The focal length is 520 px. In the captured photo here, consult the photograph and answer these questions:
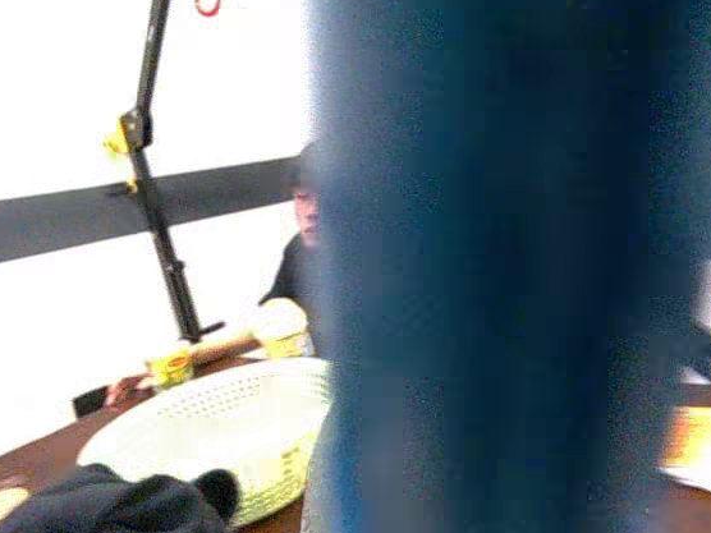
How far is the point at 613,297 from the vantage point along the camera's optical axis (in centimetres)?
7.7

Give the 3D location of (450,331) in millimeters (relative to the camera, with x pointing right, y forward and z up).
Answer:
(14, 79, -10)

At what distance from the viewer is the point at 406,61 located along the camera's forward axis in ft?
0.335

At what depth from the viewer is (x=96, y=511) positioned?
10.23 inches

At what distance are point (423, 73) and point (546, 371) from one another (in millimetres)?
60

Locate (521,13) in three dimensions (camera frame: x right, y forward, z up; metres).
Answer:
(0.022, 0.070, 0.034)

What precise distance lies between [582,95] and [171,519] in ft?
0.985

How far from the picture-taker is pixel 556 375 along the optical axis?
0.079 meters

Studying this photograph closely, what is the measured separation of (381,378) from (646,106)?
2.19 inches

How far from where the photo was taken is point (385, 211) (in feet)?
0.255

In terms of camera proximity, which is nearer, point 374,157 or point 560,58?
point 560,58

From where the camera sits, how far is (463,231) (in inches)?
3.00

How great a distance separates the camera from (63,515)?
0.850 feet

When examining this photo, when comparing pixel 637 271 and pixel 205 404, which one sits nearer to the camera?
pixel 637 271

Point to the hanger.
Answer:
[490,286]

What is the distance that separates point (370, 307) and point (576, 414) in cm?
3.6

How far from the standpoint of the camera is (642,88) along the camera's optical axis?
7.2 cm
